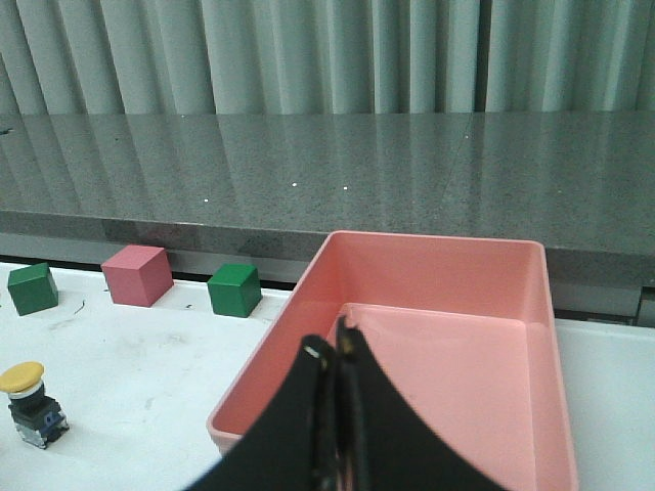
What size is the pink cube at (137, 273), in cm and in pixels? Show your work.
Physical size ≈ 9.1 cm
Endpoints: (130, 246), (146, 306)
Size in the image = √((146 - 130)² + (306 - 246)²) = 62 px
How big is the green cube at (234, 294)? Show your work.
Physical size ≈ 6.7 cm
Endpoints: (234, 264), (234, 315)
Size in the image = 315 - 264 = 51 px
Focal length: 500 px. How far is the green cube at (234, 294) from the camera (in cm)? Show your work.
Distance from the camera = focal length × physical size / size in the image = 500 × 6.7 / 51 = 65.7 cm
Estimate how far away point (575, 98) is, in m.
1.08
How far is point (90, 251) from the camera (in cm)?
77.9
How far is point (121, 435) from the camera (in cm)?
49.0
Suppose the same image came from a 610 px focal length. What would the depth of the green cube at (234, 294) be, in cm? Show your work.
Distance from the camera = focal length × physical size / size in the image = 610 × 6.7 / 51 = 80.1 cm
